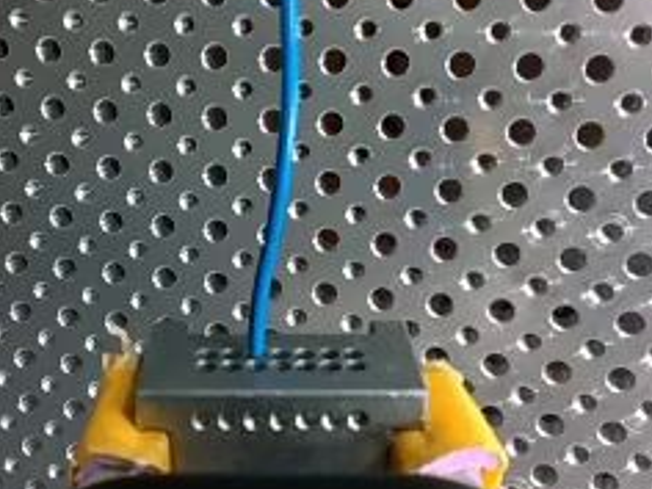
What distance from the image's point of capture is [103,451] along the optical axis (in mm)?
117

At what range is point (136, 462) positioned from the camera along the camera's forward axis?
11.8 cm

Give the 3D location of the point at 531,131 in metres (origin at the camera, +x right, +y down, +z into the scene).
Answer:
(0.065, -0.036, 0.269)

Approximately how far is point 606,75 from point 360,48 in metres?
0.075

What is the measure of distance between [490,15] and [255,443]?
6.97 inches

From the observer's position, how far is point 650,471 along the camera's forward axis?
0.292m

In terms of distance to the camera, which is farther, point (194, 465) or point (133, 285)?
point (133, 285)

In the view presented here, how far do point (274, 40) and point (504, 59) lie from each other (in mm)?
72

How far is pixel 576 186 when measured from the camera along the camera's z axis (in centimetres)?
26.9

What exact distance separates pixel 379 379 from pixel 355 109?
16.0 cm

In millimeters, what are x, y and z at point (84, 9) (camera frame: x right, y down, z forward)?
(-82, -79, 279)

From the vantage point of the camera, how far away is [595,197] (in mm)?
269

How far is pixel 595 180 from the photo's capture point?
0.877 ft

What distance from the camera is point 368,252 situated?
28.7cm

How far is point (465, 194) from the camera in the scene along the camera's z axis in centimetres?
27.5

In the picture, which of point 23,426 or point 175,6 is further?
point 23,426

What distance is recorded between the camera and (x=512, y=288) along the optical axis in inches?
11.09

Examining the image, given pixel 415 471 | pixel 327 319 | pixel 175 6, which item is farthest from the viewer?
pixel 327 319

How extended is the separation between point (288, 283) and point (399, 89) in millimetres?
77

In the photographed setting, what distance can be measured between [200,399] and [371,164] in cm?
16.6

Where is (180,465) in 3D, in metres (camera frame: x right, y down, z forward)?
(-0.022, 0.034, 0.126)

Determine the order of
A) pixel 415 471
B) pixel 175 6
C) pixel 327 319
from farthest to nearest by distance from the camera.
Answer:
pixel 327 319 → pixel 175 6 → pixel 415 471

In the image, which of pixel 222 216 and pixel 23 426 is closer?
pixel 222 216
